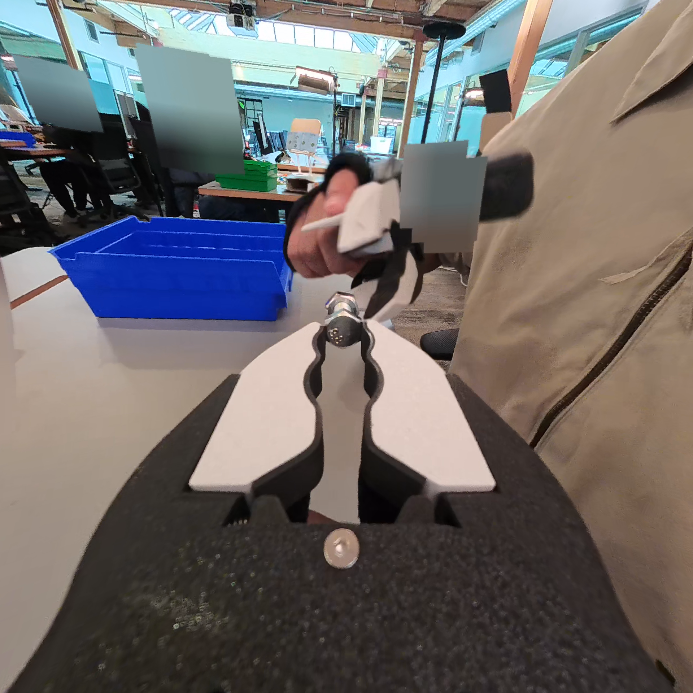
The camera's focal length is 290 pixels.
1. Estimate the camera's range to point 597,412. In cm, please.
23.5 centimeters.
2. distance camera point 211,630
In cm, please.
About 4.1 centimeters.
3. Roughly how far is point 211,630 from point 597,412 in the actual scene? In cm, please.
About 29.6 centimeters.
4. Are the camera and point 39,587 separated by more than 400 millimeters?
No.
